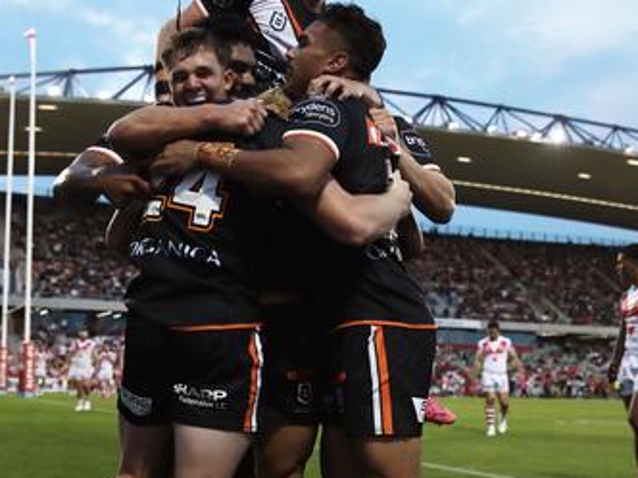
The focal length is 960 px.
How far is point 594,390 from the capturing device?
5372cm

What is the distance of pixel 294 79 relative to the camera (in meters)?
3.72

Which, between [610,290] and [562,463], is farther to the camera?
[610,290]

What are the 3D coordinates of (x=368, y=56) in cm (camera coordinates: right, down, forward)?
(19, -70, 368)

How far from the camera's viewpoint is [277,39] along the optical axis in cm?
461

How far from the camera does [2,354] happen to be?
34.3 m

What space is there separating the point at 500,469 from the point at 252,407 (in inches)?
334

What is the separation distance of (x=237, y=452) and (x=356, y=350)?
0.57 meters

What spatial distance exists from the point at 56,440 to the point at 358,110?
11378 millimetres

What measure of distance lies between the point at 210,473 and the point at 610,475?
28.3 ft

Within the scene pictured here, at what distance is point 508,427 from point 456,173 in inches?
1287

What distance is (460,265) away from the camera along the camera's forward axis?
5955 centimetres

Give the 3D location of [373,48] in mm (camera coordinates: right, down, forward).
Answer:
(208, -727, 3677)

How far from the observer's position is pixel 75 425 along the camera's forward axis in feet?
57.1

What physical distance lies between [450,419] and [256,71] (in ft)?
5.44

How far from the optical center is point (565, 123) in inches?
1825

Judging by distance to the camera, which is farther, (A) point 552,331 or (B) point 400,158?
(A) point 552,331

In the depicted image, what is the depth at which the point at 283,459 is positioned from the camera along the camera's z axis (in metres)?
3.50

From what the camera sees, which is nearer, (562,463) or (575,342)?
(562,463)

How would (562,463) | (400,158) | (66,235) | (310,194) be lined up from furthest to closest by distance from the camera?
1. (66,235)
2. (562,463)
3. (400,158)
4. (310,194)

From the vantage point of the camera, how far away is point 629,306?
32.7 feet

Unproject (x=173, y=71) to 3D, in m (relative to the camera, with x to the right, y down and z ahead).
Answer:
(-0.52, -0.60, 3.45)

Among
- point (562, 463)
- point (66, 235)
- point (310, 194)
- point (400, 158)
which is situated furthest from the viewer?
point (66, 235)
